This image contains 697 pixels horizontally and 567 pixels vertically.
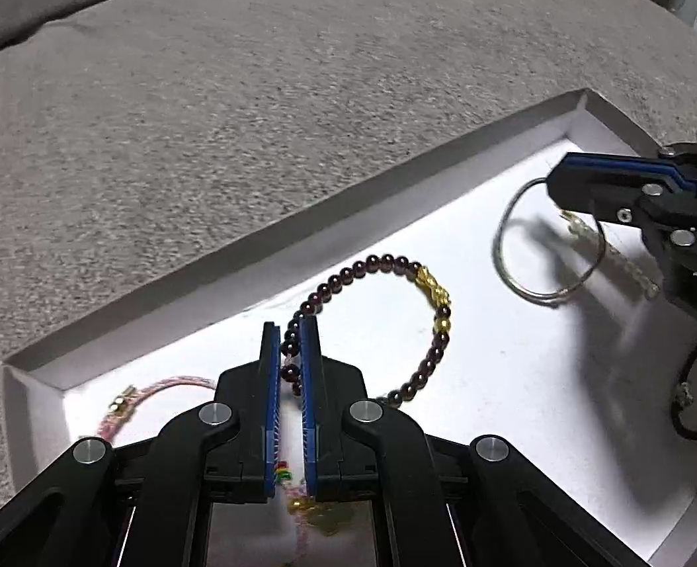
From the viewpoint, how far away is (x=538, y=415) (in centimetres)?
13.3

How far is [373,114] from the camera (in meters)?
0.209

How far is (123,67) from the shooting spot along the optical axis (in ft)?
0.793

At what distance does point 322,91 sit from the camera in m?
0.219

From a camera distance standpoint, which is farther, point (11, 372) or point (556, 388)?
point (556, 388)

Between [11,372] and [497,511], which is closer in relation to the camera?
[497,511]

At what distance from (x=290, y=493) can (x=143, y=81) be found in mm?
264

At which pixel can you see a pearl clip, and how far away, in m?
[623,262], 0.161 m

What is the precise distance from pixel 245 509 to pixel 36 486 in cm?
8.2

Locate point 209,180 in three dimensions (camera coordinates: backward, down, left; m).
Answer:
(-0.183, -0.049, 0.066)

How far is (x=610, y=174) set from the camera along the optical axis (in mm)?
119

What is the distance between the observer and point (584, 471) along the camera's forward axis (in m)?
0.121

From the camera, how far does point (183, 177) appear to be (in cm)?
18.4

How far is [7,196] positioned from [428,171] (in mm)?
238

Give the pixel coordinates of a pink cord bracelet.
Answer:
(153, 391)

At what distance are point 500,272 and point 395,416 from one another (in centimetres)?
10.1

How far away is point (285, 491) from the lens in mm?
121

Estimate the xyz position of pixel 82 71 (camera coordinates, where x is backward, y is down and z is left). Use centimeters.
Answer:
(-24.4, -16.8, 21.2)

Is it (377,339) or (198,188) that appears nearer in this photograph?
(377,339)

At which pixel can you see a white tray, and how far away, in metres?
(186,298), 0.129 metres
